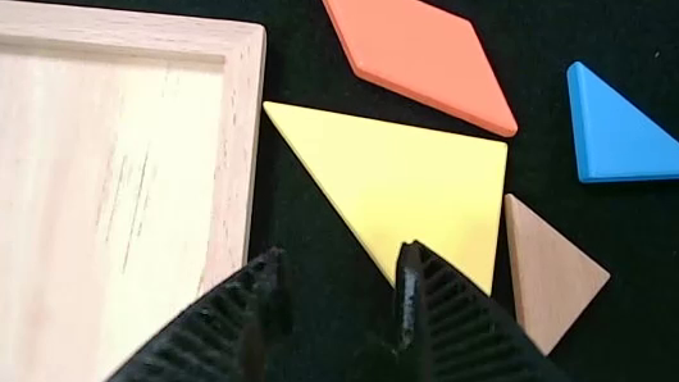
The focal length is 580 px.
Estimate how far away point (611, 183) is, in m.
0.169
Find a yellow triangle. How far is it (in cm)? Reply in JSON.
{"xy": [414, 194], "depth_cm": 16.0}
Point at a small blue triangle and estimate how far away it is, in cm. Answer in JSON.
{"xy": [625, 128], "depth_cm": 16.3}
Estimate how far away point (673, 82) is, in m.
0.174
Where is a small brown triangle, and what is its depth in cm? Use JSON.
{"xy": [547, 271], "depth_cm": 15.8}
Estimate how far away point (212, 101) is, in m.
0.167
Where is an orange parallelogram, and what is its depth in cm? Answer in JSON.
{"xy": [411, 45], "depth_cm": 16.7}
